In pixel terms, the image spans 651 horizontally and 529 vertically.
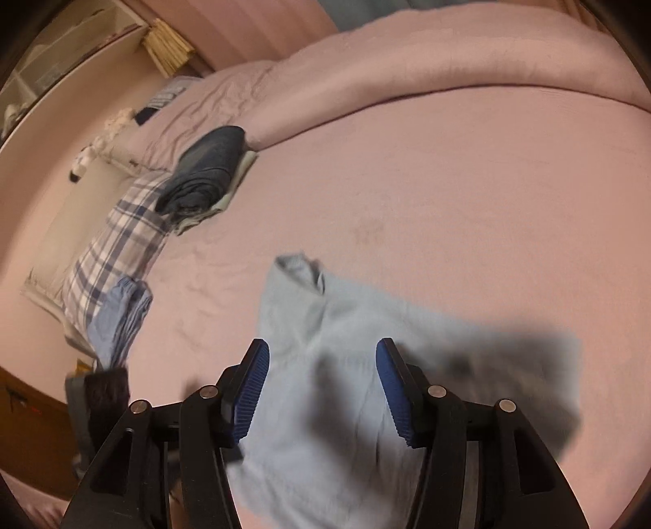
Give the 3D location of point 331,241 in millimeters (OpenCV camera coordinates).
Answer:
(7, -35, 247)

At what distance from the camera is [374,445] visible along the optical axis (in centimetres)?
12.7

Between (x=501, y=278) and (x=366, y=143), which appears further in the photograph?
(x=366, y=143)

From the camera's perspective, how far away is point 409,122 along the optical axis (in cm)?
29.3

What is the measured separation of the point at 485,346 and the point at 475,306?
29mm

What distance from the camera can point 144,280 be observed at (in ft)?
1.86

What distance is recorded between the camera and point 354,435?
0.14 m

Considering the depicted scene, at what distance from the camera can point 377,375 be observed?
6.03 inches

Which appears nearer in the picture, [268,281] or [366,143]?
[268,281]

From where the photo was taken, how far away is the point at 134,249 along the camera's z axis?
0.56 metres

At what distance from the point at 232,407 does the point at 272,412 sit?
123mm

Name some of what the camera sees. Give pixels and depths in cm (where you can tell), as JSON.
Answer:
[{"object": "plaid pillow", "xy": [118, 244], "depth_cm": 53.5}, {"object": "pants", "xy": [337, 366], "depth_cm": 17.0}, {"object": "folded dark blue garment", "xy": [207, 167], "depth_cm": 43.5}, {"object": "pink duvet", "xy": [447, 53]}]

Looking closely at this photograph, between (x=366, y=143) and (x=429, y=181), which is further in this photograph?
(x=366, y=143)

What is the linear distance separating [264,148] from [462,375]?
57.7cm

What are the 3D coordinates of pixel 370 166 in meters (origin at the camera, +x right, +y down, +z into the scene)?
(0.057, -0.135, 0.285)

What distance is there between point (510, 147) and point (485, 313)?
0.627 feet

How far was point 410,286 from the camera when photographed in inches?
6.94

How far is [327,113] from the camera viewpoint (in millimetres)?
406
